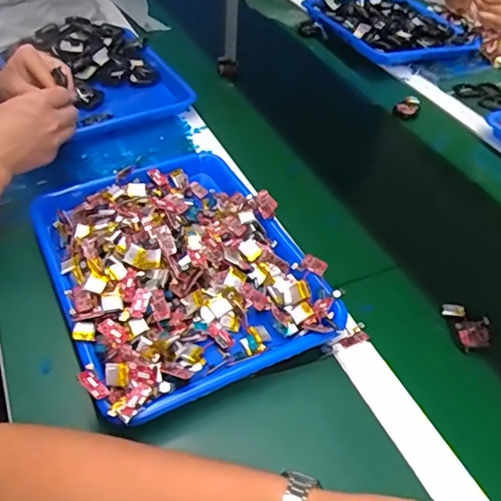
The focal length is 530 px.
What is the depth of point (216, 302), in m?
0.544
